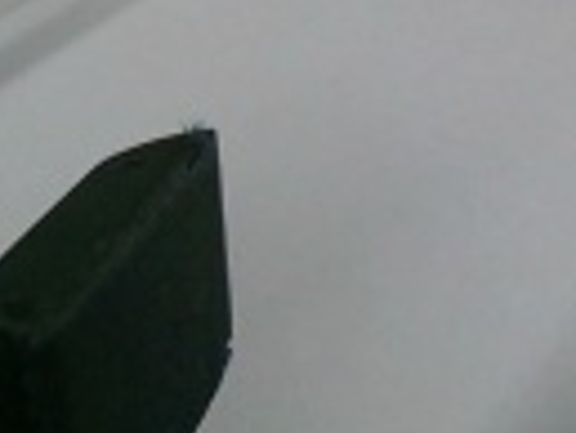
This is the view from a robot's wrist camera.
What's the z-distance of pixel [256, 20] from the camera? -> approximately 21.2 centimetres
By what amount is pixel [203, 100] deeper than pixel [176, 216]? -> approximately 11.2 centimetres
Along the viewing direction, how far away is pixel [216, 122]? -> approximately 19.6 centimetres
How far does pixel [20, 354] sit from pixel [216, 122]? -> approximately 12.9 centimetres
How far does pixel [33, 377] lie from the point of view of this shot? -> approximately 7.1 centimetres
